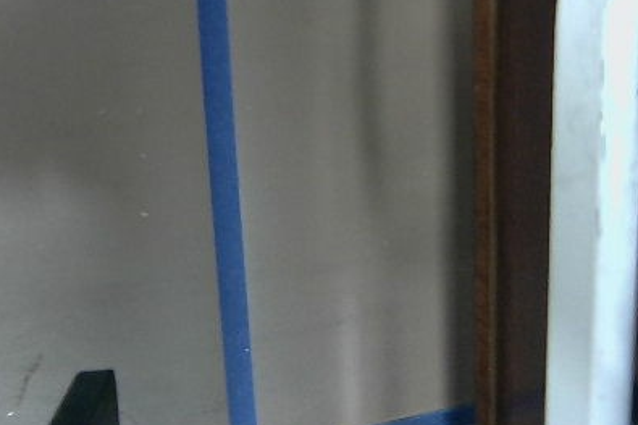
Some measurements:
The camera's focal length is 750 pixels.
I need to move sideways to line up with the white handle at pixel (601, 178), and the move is 4.6 cm right.
